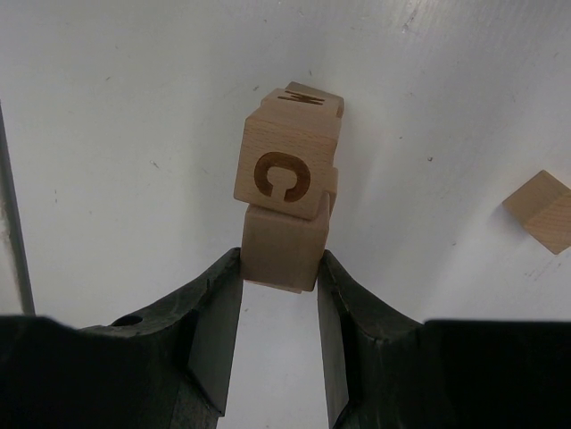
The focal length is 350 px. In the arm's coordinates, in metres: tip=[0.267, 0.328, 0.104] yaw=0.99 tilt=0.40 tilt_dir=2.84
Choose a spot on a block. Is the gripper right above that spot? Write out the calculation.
Block: at (282, 245)
Where the gripper would land: (280, 256)
Error right in the picture: about 0.004 m
Error up in the picture: about 0.017 m
Picture right, in the arm's axes = (cos(yaw), sin(yaw)) = (cos(0.99), sin(0.99)) = (0.549, 0.836)
Picture up, in the arm's axes = (-sin(yaw), cos(yaw)) = (-0.836, 0.549)
Move = error right * picture right + error up * picture up = 0.004 * (0.549, 0.836) + 0.017 * (-0.836, 0.549) = (-0.012, 0.013) m
New position = tip + move = (0.267, 0.328) + (-0.012, 0.013) = (0.255, 0.341) m
Distance to move = sqrt((-0.012)^2 + 0.013^2) = 0.018 m
Lined up (within 0.02 m)? 0.018 < 0.02, so yes
